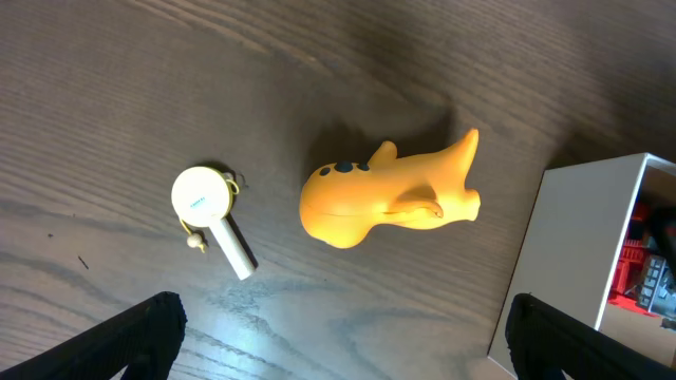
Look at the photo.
If this shot were printed on clear film and looked at from the back, would the yellow toy appear on the right or left of the short handle? left
On a slide of this picture viewed from its printed side, which way from the short handle is the yellow toy, right or left? right
